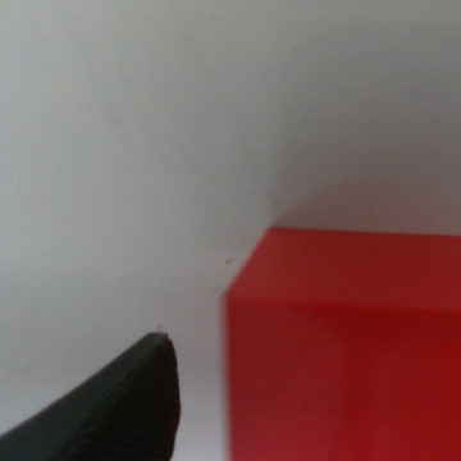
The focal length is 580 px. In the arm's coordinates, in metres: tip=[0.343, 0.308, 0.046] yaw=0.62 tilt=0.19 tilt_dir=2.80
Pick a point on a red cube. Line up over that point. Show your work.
Red cube: pixel (375, 339)
Spot straight below the gripper: (350, 383)
Gap right in the image ≈ 0.005 m
Gap up in the image ≈ 0.015 m
Image right, in the arm's axes = (cos(yaw), sin(yaw)) = (cos(0.62), sin(0.62)) = (0.814, 0.581)
Image up, in the arm's axes = (-sin(yaw), cos(yaw)) = (-0.581, 0.814)
Move = gap right × image right + gap up × image up = 0.005 × (0.814, 0.581) + 0.015 × (-0.581, 0.814) = (-0.005, 0.015) m
Target = tip + move = (0.343, 0.308) + (-0.005, 0.015) = (0.338, 0.323) m
Distance to move = √((-0.005)² + 0.015²) = 0.016 m
Lined up to begin with (within 0.02 m)? 0.016 < 0.02, so yes
